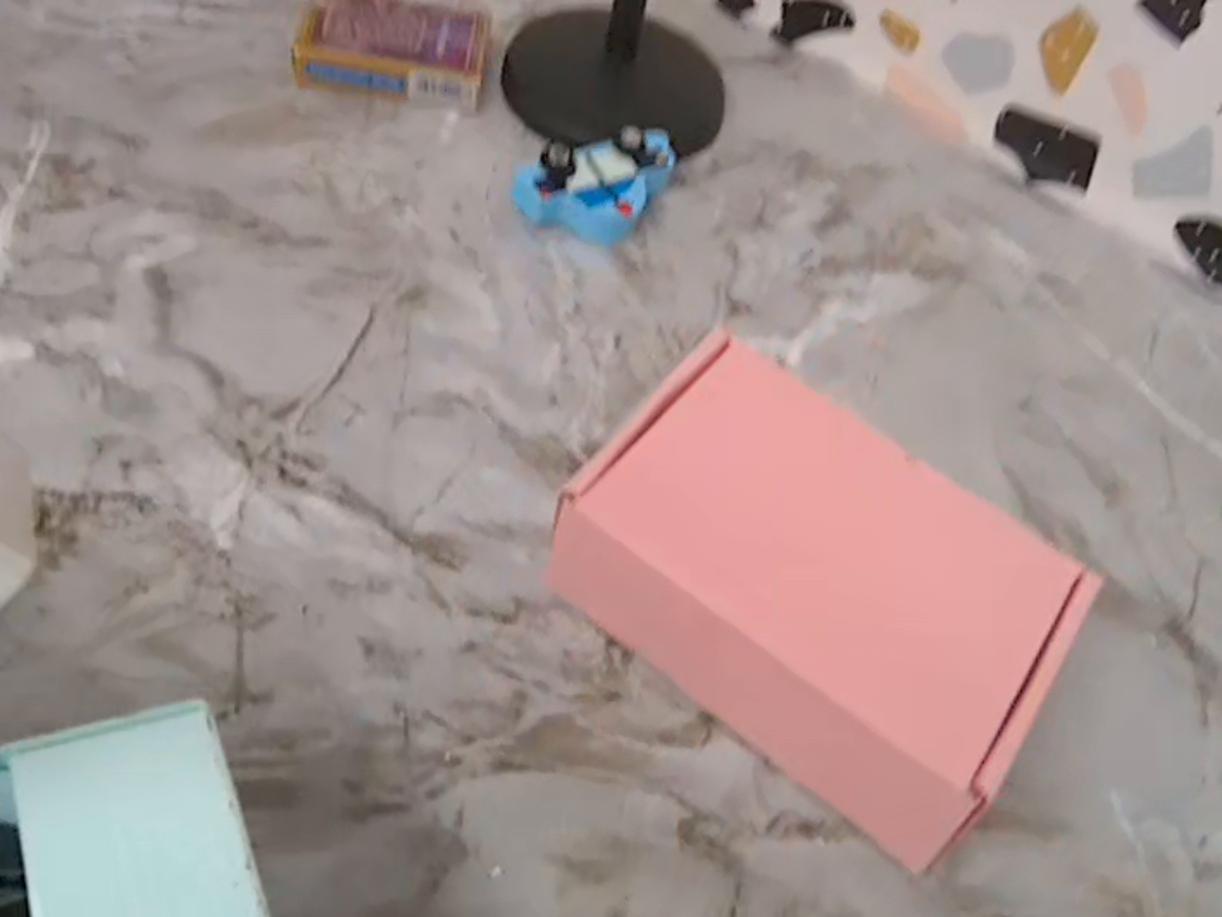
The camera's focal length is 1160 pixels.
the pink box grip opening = 10.9 cm.
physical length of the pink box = 15.2 cm.
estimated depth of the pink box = 36.0 cm.
